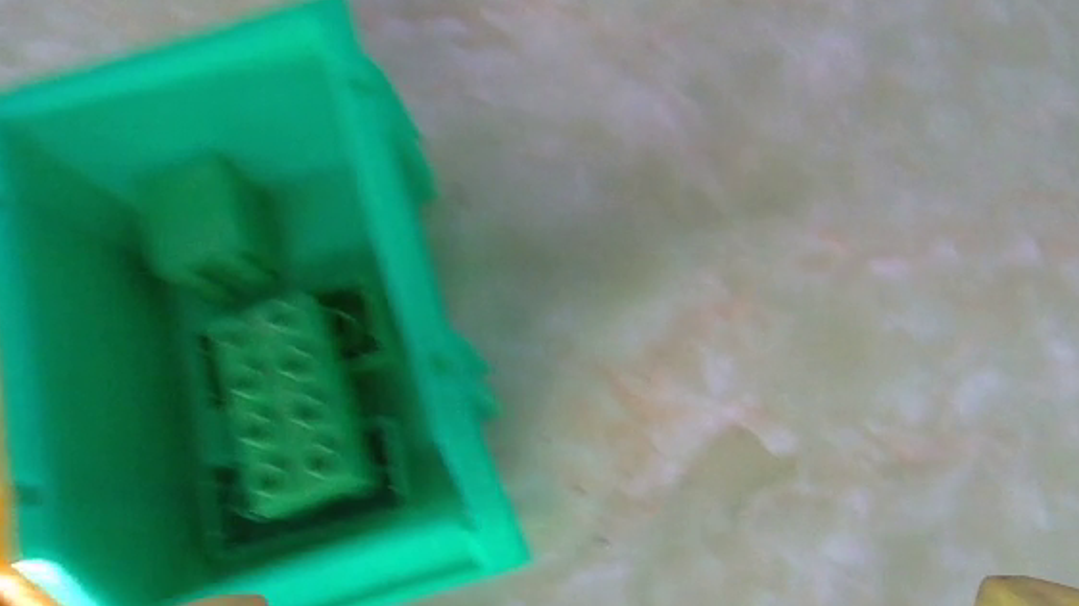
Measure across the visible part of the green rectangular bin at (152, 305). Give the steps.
Real span: about 12.1 cm
Edges: (2, 402), (434, 281)
Span in pixels = sqrt((434 - 2)^2 + (402 - 281)^2) = 449 px
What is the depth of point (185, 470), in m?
0.257
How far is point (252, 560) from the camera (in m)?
0.237
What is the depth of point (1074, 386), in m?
0.265
